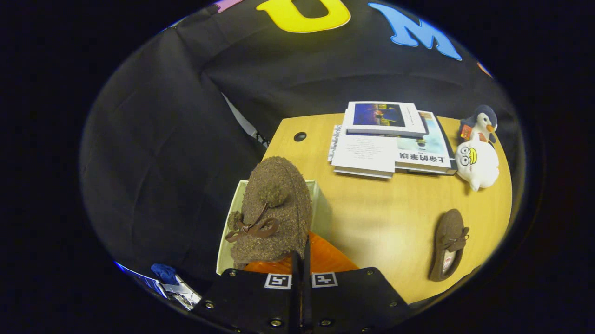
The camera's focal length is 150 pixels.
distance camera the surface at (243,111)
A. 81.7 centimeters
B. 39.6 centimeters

A

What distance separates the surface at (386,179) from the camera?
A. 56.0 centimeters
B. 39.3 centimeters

B

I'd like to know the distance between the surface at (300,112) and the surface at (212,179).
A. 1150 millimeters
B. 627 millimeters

B

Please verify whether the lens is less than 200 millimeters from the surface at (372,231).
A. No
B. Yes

A

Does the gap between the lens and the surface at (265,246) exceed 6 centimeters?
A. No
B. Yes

B

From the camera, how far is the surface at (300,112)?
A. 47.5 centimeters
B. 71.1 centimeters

B

